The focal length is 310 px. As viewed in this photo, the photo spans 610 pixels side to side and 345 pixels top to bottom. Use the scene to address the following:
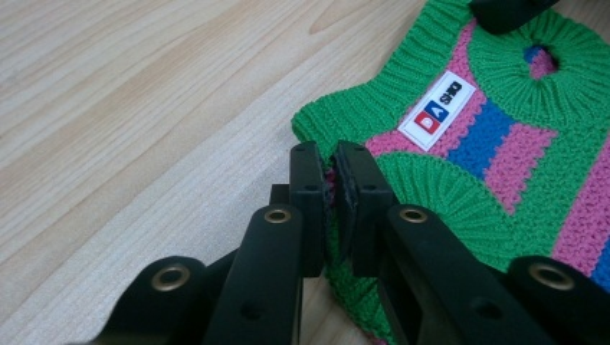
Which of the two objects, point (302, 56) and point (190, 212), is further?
point (302, 56)

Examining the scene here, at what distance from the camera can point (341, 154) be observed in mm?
96

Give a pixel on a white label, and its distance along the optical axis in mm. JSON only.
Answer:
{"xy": [436, 109], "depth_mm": 114}

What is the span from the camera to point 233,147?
0.407ft

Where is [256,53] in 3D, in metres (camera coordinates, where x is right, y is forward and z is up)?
(-0.022, 0.144, 0.055)

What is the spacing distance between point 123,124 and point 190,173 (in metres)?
0.037

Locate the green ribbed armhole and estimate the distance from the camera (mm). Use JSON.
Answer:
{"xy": [432, 190], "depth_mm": 98}

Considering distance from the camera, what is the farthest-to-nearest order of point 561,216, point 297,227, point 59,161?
point 59,161 → point 561,216 → point 297,227

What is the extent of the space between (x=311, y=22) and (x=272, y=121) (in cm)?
6.0

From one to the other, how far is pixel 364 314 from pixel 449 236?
0.035 metres

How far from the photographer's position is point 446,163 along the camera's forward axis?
0.103 metres

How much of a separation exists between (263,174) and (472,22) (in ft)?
0.361

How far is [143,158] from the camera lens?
121 mm

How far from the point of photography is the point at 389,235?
0.229 ft

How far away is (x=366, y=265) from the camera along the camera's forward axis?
80 mm

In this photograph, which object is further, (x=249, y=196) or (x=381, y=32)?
(x=381, y=32)

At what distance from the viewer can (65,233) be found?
0.356ft

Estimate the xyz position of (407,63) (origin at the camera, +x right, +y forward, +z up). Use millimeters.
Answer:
(40, 123, 43)

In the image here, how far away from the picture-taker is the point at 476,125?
110 millimetres
